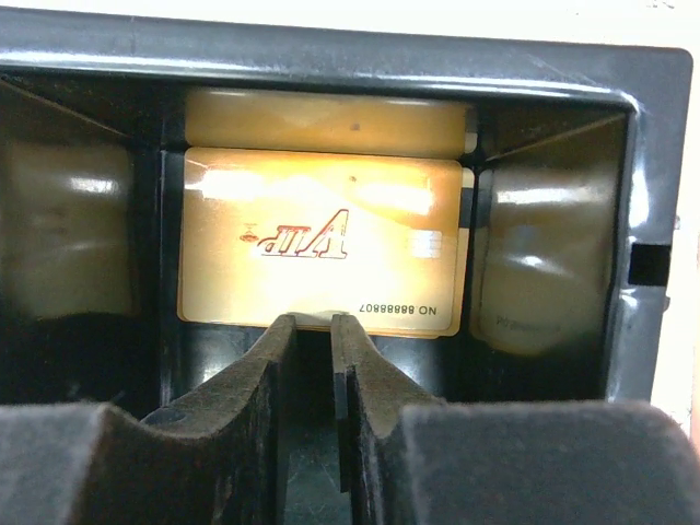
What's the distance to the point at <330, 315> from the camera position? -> 5.8 in
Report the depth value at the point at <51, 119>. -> 3.5 in
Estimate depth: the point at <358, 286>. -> 5.8 in
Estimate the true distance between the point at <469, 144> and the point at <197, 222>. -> 3.2 in
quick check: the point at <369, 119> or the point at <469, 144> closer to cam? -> the point at <369, 119>
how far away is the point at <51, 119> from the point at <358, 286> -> 3.5 in
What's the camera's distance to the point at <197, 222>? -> 5.6 in
